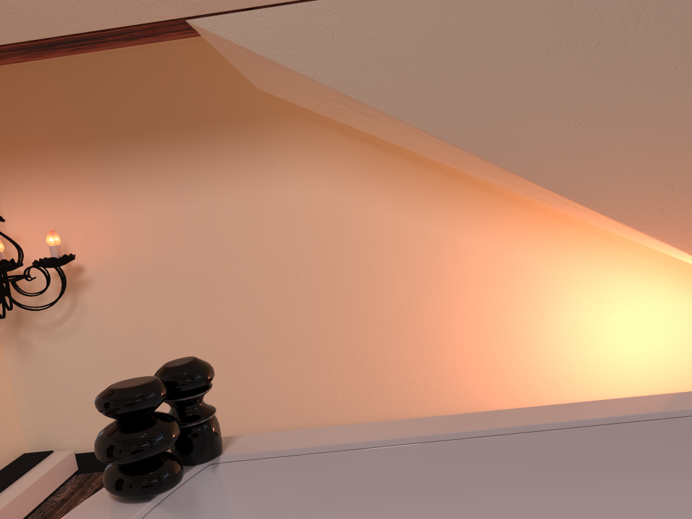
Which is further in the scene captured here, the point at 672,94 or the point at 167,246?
the point at 167,246

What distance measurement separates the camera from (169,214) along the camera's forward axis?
2700 mm

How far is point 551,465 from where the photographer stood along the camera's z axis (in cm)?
119

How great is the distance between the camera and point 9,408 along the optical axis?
112 inches

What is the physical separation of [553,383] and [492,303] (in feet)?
1.55

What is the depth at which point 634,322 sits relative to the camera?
8.75 feet

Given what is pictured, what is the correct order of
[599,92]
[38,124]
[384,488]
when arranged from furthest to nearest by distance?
[38,124] > [599,92] > [384,488]

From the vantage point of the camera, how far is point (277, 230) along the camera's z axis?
2683 mm

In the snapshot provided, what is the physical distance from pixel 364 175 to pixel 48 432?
1.97 metres

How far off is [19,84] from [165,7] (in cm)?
179

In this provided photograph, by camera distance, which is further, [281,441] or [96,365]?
[96,365]

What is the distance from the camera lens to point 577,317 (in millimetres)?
2676

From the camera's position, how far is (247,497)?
1238mm

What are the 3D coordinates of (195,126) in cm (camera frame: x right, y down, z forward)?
(-66, -69, 264)

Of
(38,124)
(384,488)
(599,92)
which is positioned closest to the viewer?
(384,488)

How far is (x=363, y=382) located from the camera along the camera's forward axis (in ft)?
9.14

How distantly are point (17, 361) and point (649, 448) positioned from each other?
8.97 feet

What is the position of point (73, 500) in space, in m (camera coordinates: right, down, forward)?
(-1.20, 0.96, 2.64)

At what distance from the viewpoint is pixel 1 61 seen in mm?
1411

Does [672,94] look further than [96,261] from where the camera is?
No

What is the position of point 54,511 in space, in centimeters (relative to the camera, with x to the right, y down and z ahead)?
(-124, 97, 255)

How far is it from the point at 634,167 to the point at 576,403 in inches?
28.2

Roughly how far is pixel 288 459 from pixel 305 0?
0.97 m
